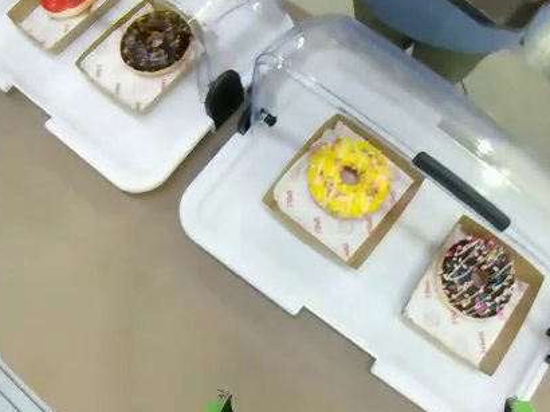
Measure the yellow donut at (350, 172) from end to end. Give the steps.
Physical span ≈ 9.2 cm
Edge pixels: (309, 178), (391, 178)
Span in pixels = 391 - 309 = 82 px
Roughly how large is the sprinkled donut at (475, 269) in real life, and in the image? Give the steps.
Physical span ≈ 9.4 cm
Edge pixels: (476, 236), (476, 318)
Span in pixels = 318 - 236 = 82 px
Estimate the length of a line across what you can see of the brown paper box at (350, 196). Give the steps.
Physical span ≈ 13.6 cm
Edge pixels: (296, 153), (389, 227)
Span in pixels = sqrt((389 - 296)^2 + (227 - 153)^2) = 119 px
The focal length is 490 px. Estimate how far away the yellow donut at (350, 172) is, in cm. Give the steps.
Distance = focal length * physical span / span in pixels = 490 * 9.2 / 82 = 55.0 cm
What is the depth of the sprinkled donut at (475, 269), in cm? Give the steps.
Distance = focal length * physical span / span in pixels = 490 * 9.4 / 82 = 56.2 cm
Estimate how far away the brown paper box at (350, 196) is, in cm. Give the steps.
Distance = focal length * physical span / span in pixels = 490 * 13.6 / 119 = 56.0 cm
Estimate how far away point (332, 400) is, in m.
0.534
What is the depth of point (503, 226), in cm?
37.7
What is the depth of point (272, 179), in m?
0.553
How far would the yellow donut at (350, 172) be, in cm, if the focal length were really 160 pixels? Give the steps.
Distance = focal length * physical span / span in pixels = 160 * 9.2 / 82 = 18.0 cm
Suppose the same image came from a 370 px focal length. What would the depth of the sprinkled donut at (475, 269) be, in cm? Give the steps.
Distance = focal length * physical span / span in pixels = 370 * 9.4 / 82 = 42.4 cm
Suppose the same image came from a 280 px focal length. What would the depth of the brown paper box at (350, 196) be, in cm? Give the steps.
Distance = focal length * physical span / span in pixels = 280 * 13.6 / 119 = 32.0 cm
